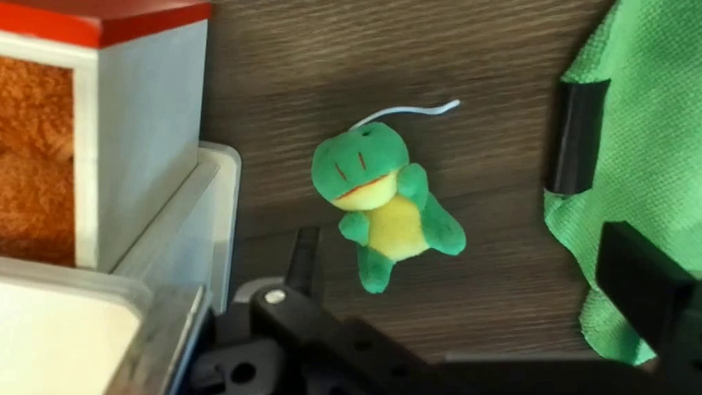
1. How far from the camera would you say the surface at 165,176 is, in mm?
183
2. Say the depth of the green doll at 390,213. (in mm)
202
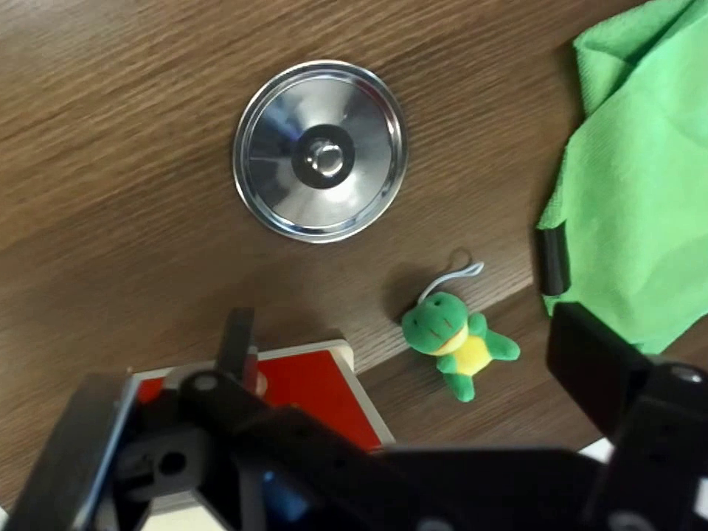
3. How far from the camera would you say the doll at 467,353 is, in mm?
330
4. Say the depth of the surface at 372,68. (in mm)
280
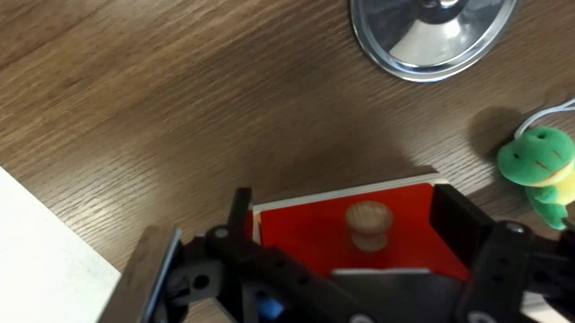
5. How far from the camera would you say the surface at 224,139 is, in mm?
202
6. Say the depth of the round wooden knob at 368,222. (in mm)
177
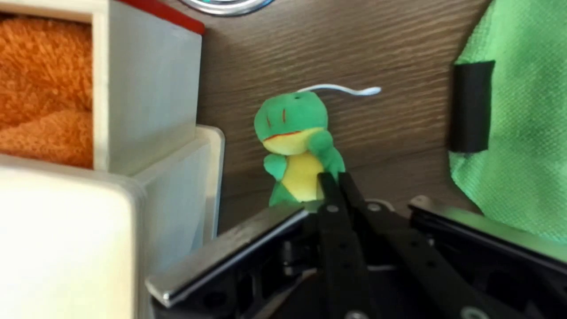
7. How far from the camera would you say the green doll at 297,146 is, in mm?
171
8. Say the depth of the surface at 480,146. (in mm)
186
